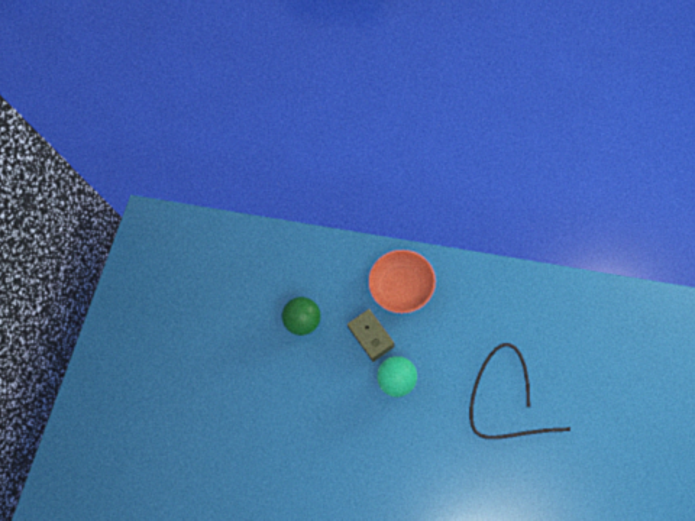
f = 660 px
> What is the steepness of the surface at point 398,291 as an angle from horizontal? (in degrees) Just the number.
0
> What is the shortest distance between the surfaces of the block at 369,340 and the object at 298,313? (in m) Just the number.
0.040
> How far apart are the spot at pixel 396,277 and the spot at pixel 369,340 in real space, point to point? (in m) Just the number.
0.114
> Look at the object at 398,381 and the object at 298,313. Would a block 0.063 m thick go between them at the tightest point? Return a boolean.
True
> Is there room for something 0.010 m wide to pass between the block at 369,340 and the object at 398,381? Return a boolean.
True
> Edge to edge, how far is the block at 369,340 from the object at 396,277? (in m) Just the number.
0.016
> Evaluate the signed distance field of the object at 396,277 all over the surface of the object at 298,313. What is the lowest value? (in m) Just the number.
0.079
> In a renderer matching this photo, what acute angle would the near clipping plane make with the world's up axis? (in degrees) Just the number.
69
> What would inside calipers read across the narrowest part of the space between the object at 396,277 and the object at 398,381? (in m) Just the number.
0.067
